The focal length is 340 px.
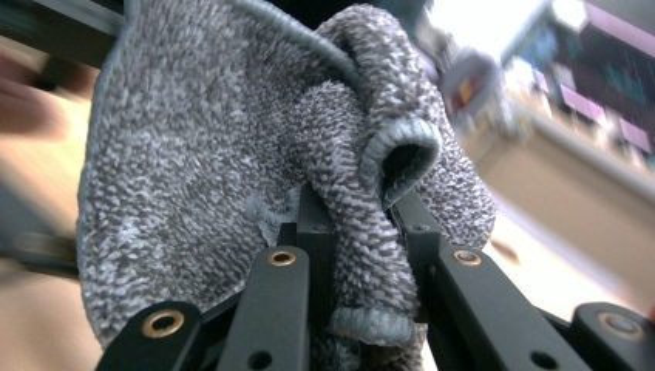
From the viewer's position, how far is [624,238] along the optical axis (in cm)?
133.5

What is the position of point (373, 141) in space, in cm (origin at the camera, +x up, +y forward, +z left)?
(1.0, 7.7, -1.1)

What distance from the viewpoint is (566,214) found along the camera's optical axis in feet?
4.633

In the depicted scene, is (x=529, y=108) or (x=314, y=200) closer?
(x=314, y=200)

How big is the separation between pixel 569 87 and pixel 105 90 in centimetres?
185.9

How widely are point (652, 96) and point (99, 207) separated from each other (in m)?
2.040

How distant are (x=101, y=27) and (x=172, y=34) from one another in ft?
0.122

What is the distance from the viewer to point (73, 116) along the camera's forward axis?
284 millimetres

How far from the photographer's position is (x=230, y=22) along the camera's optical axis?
3.76 inches

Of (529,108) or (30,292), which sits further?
(529,108)

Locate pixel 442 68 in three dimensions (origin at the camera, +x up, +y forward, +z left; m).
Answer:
(1.043, 3.000, -1.040)

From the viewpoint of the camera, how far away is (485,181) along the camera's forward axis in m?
1.539

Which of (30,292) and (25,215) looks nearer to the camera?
(30,292)

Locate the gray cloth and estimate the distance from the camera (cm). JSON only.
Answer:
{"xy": [232, 155], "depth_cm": 9.7}

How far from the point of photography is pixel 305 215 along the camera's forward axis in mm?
79

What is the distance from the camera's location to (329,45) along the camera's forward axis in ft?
0.307

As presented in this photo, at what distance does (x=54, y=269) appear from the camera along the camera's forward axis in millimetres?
184
